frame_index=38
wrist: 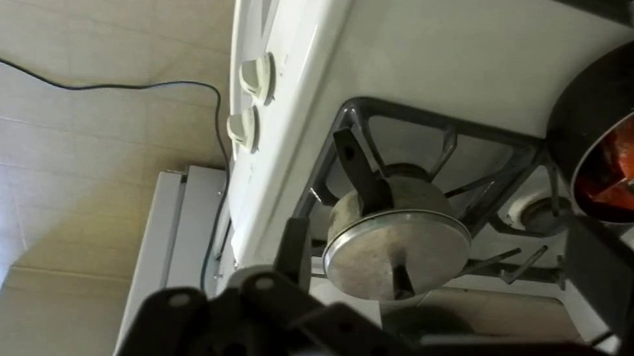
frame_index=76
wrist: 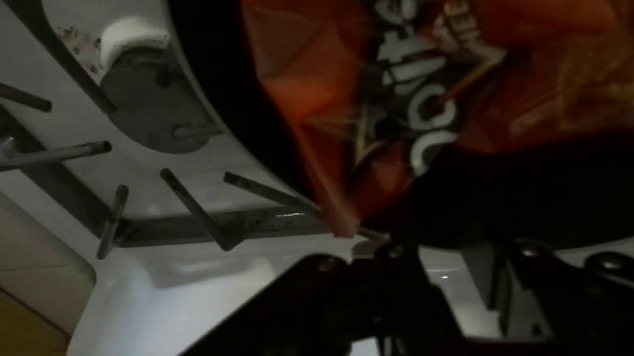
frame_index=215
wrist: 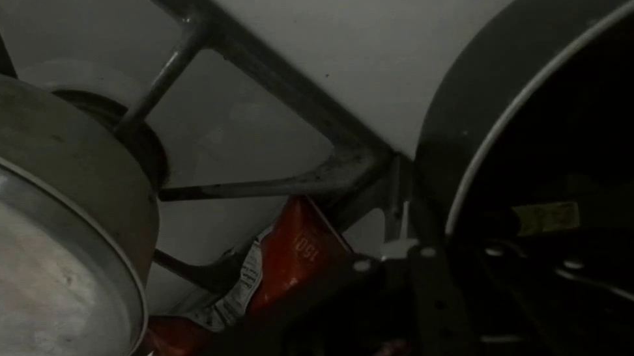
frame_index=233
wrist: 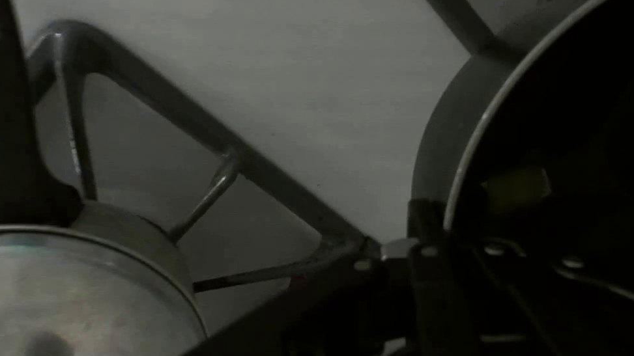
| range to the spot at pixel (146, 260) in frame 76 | 425 millimetres |
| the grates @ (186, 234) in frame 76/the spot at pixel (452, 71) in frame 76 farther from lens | The grates @ (186, 234) in frame 76 |
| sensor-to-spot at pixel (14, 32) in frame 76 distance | 274 millimetres |
